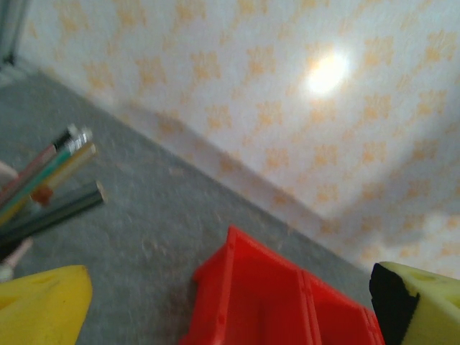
required lateral move for the pencils located at (60, 175) ... Left
remaining end effector advance to the pencils located at (60, 175) ... 3.4 inches
